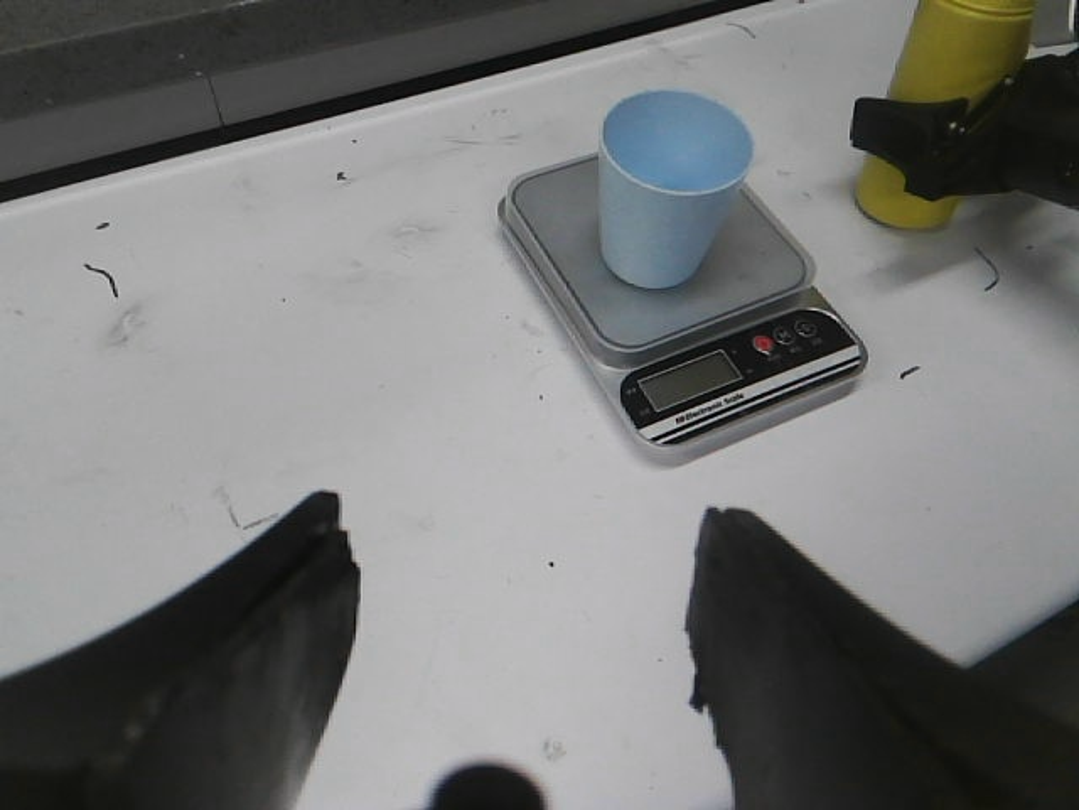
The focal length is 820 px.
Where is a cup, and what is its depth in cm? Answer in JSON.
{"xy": [676, 151], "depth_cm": 44.4}
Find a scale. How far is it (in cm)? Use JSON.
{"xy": [705, 361], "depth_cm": 44.7}
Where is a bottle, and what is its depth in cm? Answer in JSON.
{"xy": [965, 43], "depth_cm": 44.6}
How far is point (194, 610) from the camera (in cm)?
8.3
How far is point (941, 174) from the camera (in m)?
0.45
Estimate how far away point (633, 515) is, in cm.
41.6
